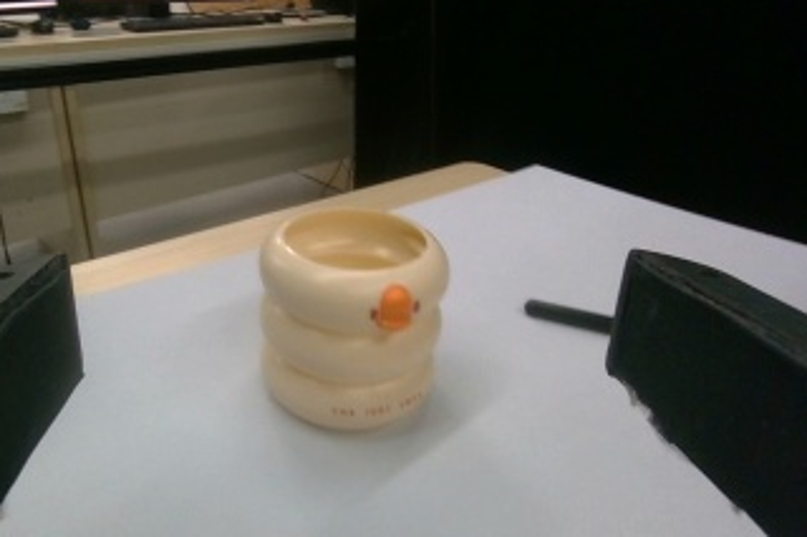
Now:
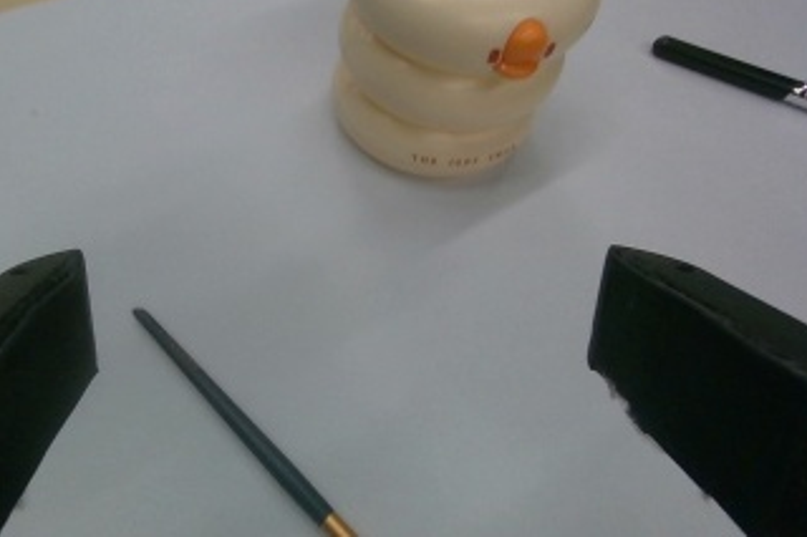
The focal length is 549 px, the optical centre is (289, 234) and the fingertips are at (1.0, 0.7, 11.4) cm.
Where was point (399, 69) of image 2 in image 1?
[312, 337]
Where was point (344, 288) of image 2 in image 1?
out of view
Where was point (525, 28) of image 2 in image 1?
[392, 291]
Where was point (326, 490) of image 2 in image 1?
out of view
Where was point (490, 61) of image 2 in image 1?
[372, 319]
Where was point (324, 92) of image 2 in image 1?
[255, 369]
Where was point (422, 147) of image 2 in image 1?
[341, 401]
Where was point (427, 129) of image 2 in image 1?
[344, 386]
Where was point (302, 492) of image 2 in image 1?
out of view
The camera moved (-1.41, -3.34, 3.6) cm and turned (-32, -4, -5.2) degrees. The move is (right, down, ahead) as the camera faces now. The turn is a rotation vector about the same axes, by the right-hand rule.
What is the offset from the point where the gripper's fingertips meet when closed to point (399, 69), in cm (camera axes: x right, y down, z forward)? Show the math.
In image 1: (312, 337)
Lens distortion: small
Corrected for the turn = (312, 337) rotated by (32, 4, 5.2) degrees = (359, 23)
Disparity in y = 23 - 69 = -46 px
Pixels from centre = 23 - 234 = -211 px
Depth = (focal length · move down - pixels from centre · move ahead) / disparity = (549 · (-3.34) - (-211) · 3.6) / (-46) = (-1833.66 - (-759.6)) / (-46) = -1074.06 / (-46) = 23.3 cm
Right of the camera = (x - centre x) · depth / focal length = (399 - 289) · 23.3 / 549 = 4.7 cm
Down from the camera = (y - centre y) · depth / focal length = (69 - 234) · 23.3 / 549 = -7.0 cm
Offset = (right, down, depth) - fingertips = (4.7, -7.0, 23.3) - (1.0, 0.7, 11.4) = (3.7, -7.7, 11.9) cm
Between the fingers? no
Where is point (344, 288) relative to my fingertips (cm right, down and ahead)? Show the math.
In image 1: out of view, so can't triangulate
Depth ≈ 24.1 cm
Right of the camera = (x - centre x) · depth / focal length = (344 - 289) · 24.1 / 549 = 2.4 cm
Down from the camera = (y - centre y) · depth / focal length = (288 - 234) · 24.1 / 549 = 2.4 cm
Offset = (right, down, depth) - fingertips = (2.4, 2.4, 24.1) - (1.0, 0.7, 11.4) = (1.4, 1.7, 12.7) cm
Between the fingers? no
